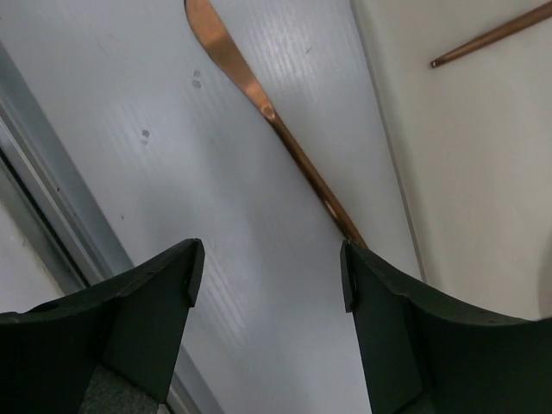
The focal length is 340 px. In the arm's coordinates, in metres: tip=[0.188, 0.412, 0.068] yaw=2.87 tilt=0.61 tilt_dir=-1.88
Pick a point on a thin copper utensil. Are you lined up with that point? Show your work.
Thin copper utensil: pixel (210, 30)
Going straight down, the gripper lands at: (272, 214)
Gap right in the image ≈ -0.030 m
Gap up in the image ≈ 0.097 m
Image right, in the arm's axes = (cos(yaw), sin(yaw)) = (cos(2.87), sin(2.87)) = (-0.963, 0.268)
Image up, in the arm's axes = (-sin(yaw), cos(yaw)) = (-0.268, -0.963)
Move = gap right * image right + gap up * image up = -0.030 * (-0.963, 0.268) + 0.097 * (-0.268, -0.963) = (0.003, -0.101) m
Target = tip + move = (0.188, 0.412) + (0.003, -0.101) = (0.191, 0.311) m
Length of the move = sqrt(0.003^2 + (-0.101)^2) = 0.101 m
Lined up (within 0.02 m)? 0.101 >= 0.02, so no
